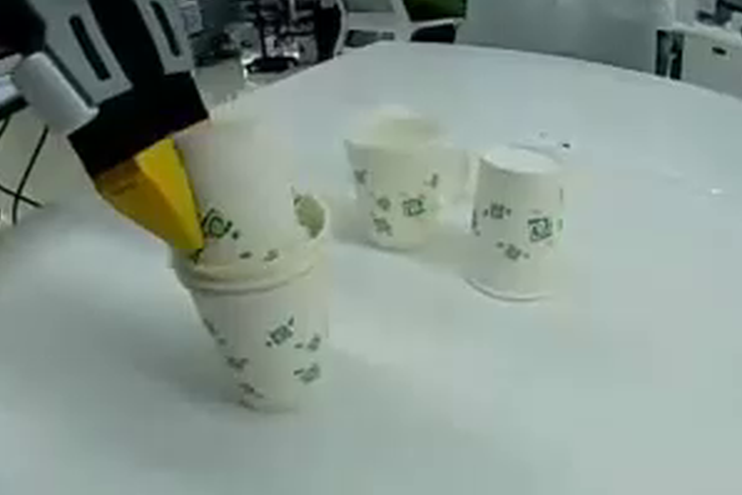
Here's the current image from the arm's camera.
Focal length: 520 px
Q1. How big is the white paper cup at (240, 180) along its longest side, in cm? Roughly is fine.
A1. around 6cm

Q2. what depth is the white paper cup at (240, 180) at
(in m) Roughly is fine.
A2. around 0.19m

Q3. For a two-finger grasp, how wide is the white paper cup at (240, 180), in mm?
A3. around 37mm

